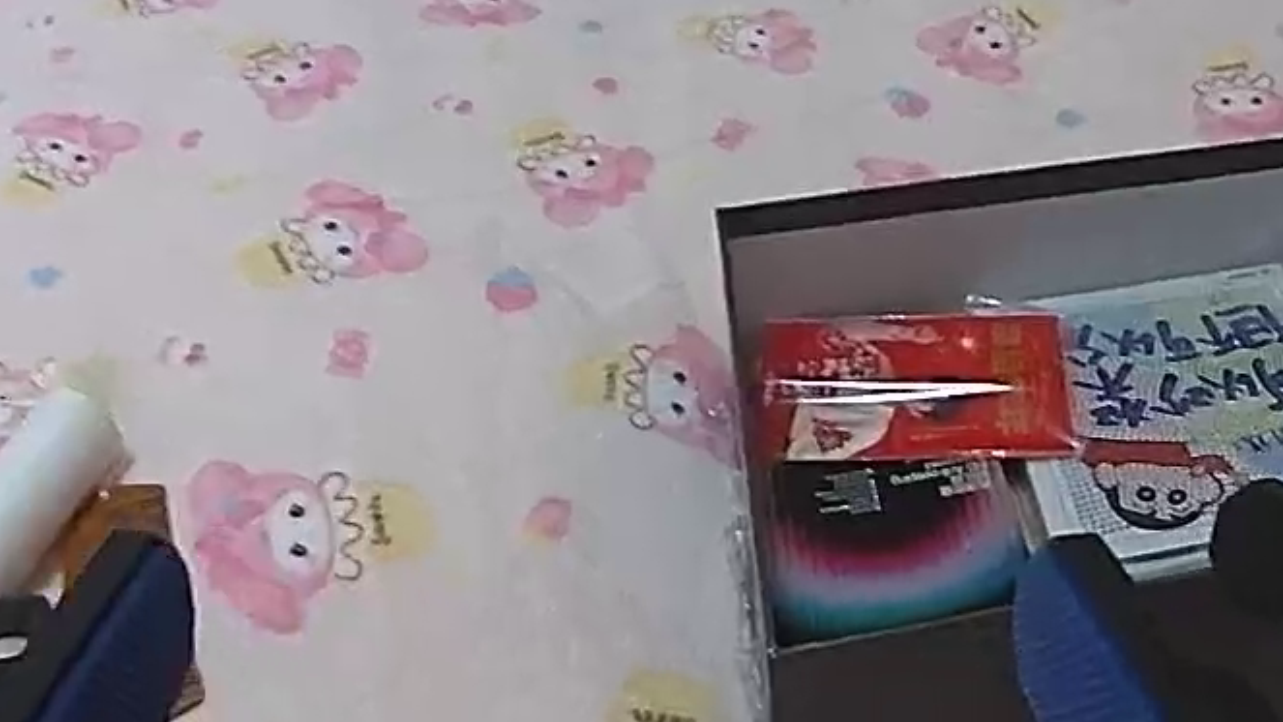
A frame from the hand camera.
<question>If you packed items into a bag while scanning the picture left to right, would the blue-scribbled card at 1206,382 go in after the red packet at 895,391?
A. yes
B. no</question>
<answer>A. yes</answer>
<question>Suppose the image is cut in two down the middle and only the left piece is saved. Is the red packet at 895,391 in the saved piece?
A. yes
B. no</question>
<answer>B. no</answer>
